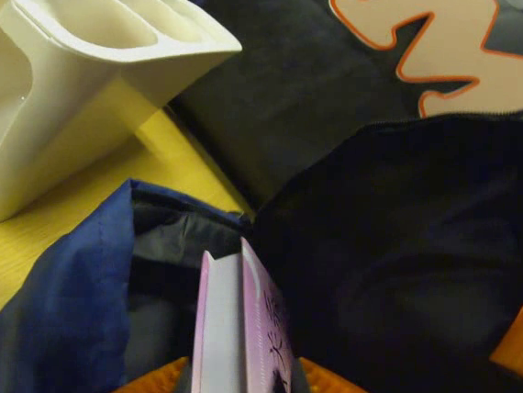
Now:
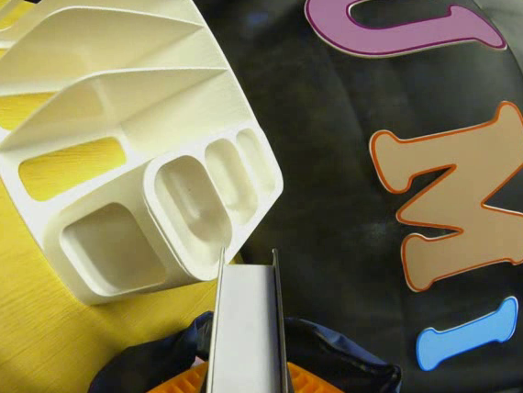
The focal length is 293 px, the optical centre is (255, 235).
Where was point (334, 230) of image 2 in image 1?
[335, 113]
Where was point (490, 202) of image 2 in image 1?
[489, 46]
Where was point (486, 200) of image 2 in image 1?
[484, 44]
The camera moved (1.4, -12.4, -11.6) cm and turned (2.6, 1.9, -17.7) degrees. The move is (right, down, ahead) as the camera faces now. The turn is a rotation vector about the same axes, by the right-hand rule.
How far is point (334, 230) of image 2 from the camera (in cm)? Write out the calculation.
In image 1: (335, 113)
Lens distortion: too large to triangulate
Depth by eye ≈ 49.5 cm
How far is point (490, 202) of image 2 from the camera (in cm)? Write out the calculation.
In image 1: (489, 46)
Lens distortion: too large to triangulate
Depth by eye ≈ 36.7 cm
